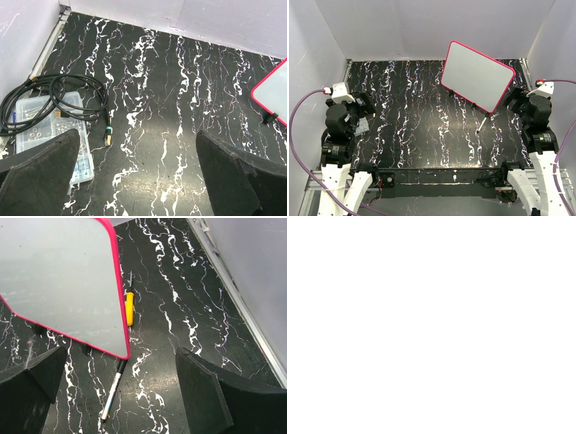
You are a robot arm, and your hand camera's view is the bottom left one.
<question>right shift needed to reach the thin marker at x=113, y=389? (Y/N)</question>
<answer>N</answer>
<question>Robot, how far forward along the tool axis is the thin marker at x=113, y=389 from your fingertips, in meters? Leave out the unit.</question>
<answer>0.077</answer>
